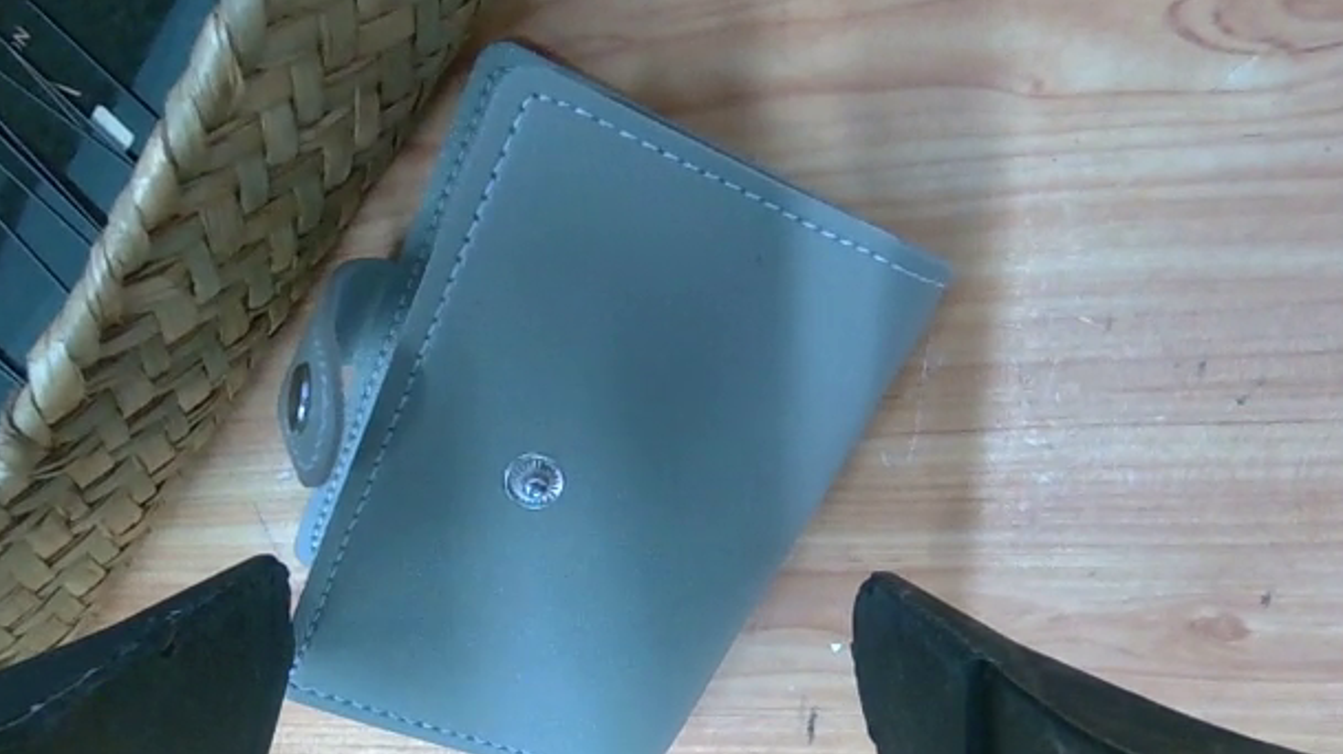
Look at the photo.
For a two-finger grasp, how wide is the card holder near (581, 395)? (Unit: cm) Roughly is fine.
8 centimetres
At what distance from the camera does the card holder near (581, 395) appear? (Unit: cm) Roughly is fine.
13 centimetres
